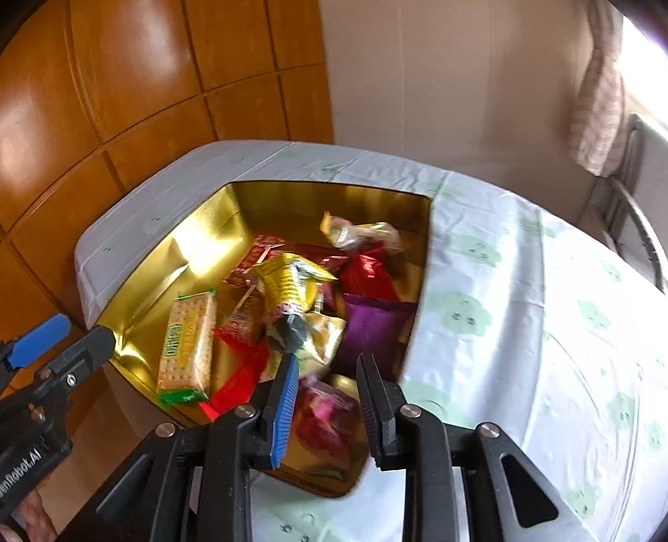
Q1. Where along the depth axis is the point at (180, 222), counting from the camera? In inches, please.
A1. Approx. 11.2 in.

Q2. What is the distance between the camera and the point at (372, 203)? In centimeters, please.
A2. Approx. 29.5 cm.

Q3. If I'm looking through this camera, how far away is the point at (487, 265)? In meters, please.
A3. Approx. 0.259 m.

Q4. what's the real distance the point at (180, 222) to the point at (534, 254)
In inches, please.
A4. Approx. 17.3 in.

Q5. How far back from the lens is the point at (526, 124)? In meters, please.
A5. Approx. 0.804 m.

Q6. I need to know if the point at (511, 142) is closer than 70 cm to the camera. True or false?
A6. False.

